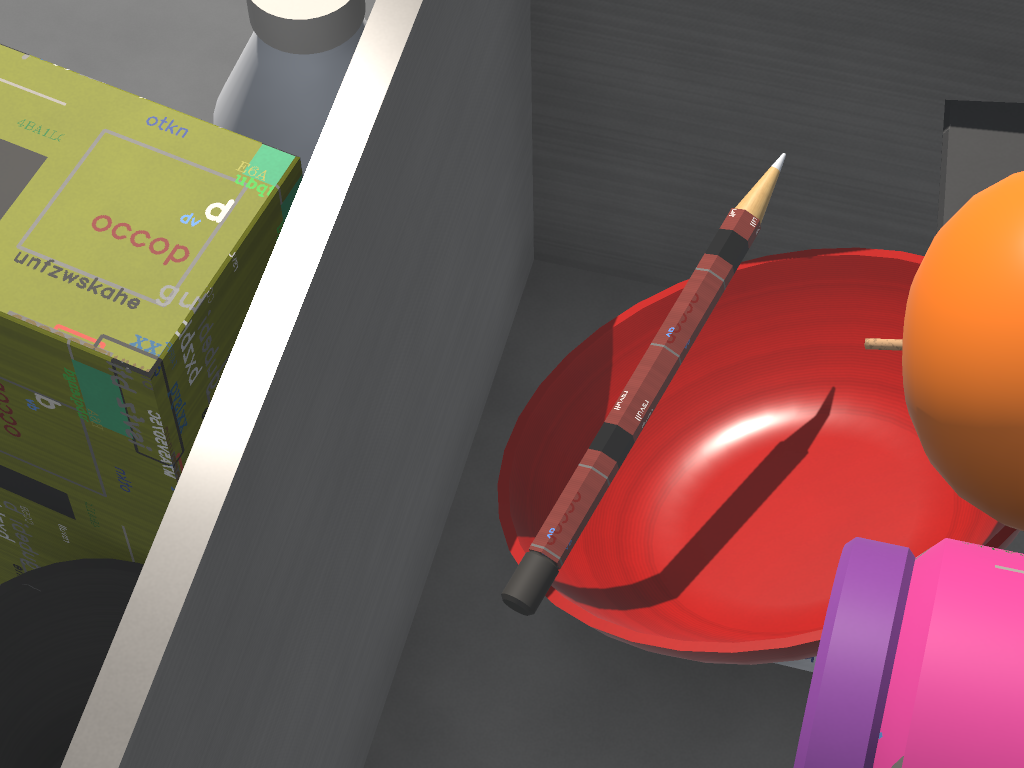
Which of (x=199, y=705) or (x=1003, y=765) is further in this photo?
(x=199, y=705)

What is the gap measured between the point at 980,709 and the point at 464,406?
0.282 metres

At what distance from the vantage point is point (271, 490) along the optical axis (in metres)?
0.507

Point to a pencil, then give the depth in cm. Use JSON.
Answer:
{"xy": [638, 399], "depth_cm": 58.3}

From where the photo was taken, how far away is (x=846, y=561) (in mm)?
480

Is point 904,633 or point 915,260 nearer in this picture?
point 904,633

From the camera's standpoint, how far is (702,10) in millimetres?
656

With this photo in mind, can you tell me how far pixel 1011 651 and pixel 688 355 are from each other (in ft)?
0.667

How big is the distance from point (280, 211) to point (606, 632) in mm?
129

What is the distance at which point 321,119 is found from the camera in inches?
24.39

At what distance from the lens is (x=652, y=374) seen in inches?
23.05

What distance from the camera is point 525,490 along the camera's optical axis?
0.609 m

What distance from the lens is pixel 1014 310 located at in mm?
488

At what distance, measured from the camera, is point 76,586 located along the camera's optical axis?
2.077ft

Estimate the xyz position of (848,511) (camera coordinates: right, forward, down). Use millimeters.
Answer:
(85, 606, 32)

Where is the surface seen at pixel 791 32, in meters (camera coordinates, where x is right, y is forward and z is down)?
(0.076, 0.654, -0.096)

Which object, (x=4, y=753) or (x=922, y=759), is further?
(x=4, y=753)

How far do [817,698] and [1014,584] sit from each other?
47mm
